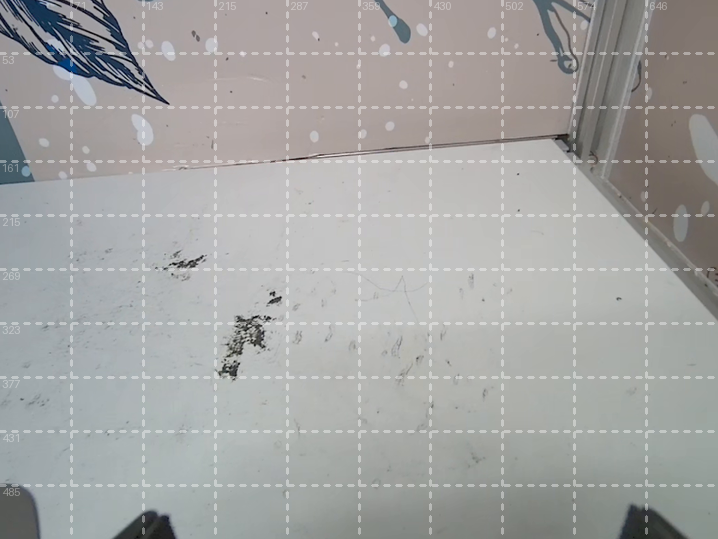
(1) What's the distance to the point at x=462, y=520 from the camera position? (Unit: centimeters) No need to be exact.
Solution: 19cm
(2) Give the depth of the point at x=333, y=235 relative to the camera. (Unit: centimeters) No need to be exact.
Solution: 35cm
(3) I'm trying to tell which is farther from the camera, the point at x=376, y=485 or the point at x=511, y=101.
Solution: the point at x=511, y=101
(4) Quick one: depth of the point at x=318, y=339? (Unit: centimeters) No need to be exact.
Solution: 28cm
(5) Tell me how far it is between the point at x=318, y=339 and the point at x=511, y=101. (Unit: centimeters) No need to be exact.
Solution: 34cm
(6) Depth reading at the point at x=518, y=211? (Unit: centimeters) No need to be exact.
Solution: 36cm
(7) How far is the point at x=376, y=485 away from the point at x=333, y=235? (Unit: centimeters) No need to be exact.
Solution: 19cm
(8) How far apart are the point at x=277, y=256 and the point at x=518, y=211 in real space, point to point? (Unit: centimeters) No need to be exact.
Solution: 19cm
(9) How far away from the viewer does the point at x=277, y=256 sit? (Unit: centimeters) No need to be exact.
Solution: 34cm
